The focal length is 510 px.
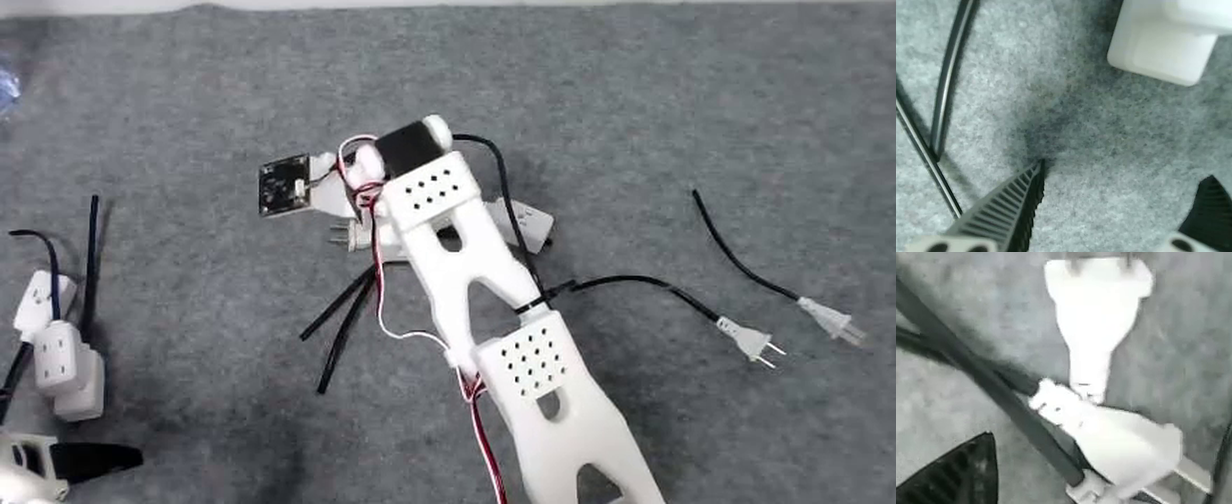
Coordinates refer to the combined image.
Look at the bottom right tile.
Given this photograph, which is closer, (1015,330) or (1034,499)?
(1015,330)

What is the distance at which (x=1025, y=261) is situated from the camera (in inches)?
4.62

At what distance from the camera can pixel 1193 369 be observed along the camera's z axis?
0.136 metres

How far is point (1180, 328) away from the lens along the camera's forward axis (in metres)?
0.131

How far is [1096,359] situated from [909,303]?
4.8cm

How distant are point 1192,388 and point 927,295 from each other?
0.239 feet

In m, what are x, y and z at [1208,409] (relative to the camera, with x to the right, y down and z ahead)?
(0.039, 0.008, 0.142)

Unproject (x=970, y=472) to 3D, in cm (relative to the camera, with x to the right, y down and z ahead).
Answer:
(-2.0, 2.0, 11.0)

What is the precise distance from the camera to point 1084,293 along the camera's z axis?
12.2cm

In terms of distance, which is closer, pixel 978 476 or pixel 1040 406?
pixel 978 476

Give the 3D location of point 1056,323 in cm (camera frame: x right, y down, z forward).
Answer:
(-0.2, -1.3, 12.5)

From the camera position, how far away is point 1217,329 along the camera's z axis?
13.2 cm

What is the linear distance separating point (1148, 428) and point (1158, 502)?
0.028 meters

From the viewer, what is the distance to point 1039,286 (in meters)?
0.120

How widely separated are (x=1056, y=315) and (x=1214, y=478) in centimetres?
6.9

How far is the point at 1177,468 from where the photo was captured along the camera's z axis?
0.145m

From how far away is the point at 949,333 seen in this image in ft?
0.389

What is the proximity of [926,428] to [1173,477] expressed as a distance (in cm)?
7.1

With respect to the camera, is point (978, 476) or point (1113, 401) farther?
point (1113, 401)

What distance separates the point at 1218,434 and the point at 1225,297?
0.129 ft

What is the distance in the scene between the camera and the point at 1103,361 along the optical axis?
0.131 m
